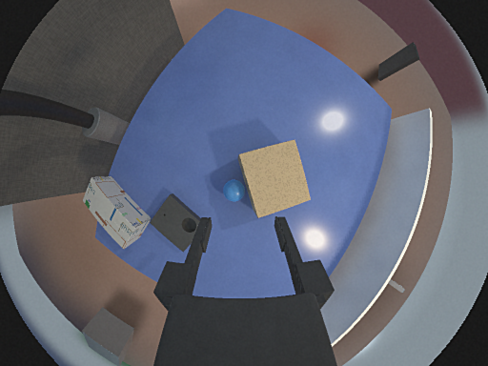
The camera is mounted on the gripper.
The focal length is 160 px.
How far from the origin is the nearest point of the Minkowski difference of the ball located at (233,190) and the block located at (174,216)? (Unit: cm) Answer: about 7.5 cm
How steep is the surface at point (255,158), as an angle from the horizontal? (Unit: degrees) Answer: about 0 degrees
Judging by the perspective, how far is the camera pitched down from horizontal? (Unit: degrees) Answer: about 85 degrees
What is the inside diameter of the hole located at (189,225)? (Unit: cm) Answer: about 3.3 cm
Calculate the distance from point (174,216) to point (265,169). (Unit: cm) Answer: about 21.3 cm
